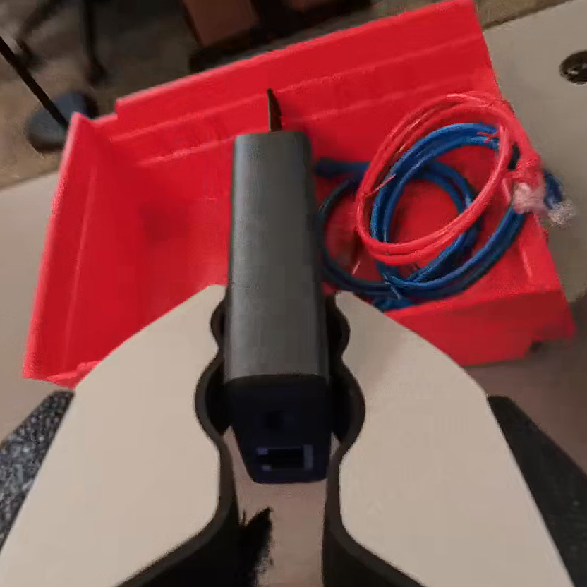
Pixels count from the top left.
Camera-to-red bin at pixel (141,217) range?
46.7 centimeters.
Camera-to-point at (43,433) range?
8.3 centimeters.
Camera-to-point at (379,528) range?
7.0 centimeters.
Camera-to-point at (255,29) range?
176.7 centimeters.
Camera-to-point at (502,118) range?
33.8 centimeters.
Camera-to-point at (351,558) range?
6.7 centimeters.
